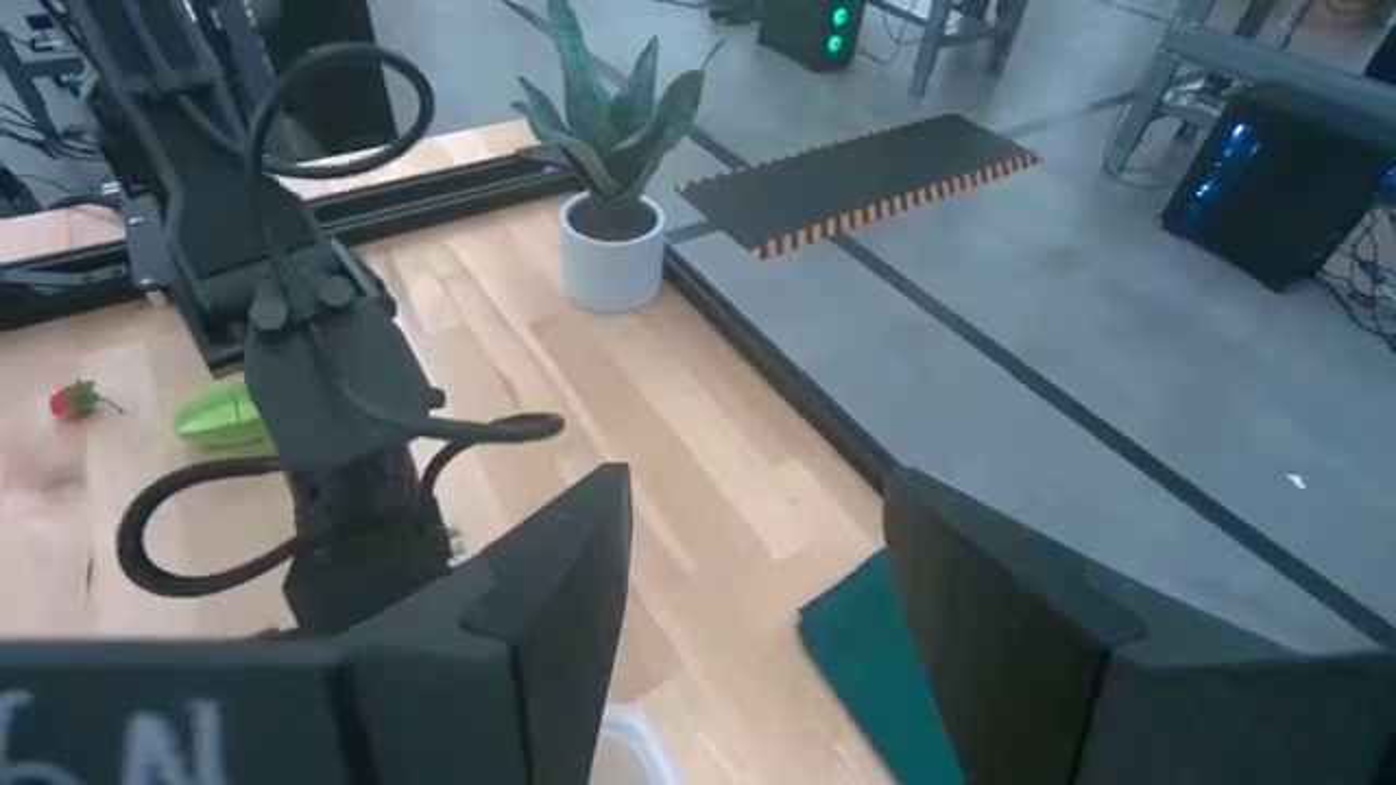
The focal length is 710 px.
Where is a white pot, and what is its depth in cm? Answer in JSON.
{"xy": [614, 269], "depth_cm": 63.1}
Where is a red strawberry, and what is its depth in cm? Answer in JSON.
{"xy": [75, 402], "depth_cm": 51.9}
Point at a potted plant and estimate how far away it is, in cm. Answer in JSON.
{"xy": [614, 134], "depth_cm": 56.1}
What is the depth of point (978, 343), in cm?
208.0
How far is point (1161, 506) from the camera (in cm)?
168.0
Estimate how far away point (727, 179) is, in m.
2.669
